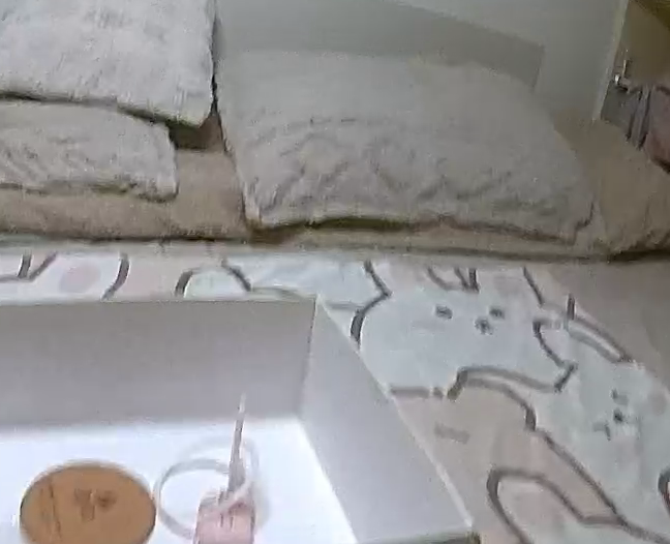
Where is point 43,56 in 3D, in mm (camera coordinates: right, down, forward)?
(-436, -357, 879)

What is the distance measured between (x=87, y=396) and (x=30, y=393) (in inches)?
1.82

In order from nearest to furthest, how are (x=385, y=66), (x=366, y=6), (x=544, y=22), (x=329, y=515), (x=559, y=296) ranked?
(x=329, y=515)
(x=559, y=296)
(x=385, y=66)
(x=366, y=6)
(x=544, y=22)

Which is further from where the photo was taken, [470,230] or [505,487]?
[470,230]

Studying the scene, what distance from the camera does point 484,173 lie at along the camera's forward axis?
3.506ft

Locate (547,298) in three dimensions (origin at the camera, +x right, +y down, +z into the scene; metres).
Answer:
(0.315, 0.030, 0.911)

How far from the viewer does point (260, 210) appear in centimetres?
91.6

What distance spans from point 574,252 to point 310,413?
2.492 ft

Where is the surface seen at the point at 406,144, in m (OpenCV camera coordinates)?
(0.118, -0.213, 1.033)

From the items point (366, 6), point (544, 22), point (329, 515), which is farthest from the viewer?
point (544, 22)

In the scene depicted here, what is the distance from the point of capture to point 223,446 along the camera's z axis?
48.9 centimetres

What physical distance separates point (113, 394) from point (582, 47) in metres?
1.48

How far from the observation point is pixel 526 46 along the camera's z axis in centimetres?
144.4

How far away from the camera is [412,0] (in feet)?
4.30

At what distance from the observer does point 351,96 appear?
107.0cm

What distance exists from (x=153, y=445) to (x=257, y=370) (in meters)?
0.10

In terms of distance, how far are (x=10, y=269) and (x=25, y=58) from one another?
0.39 metres

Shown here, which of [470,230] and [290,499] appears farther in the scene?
[470,230]

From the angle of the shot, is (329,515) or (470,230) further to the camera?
(470,230)

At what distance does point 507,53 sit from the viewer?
1.44 m

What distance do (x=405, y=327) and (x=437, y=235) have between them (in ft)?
1.01

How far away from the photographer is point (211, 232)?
0.90 meters

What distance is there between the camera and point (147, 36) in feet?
3.15
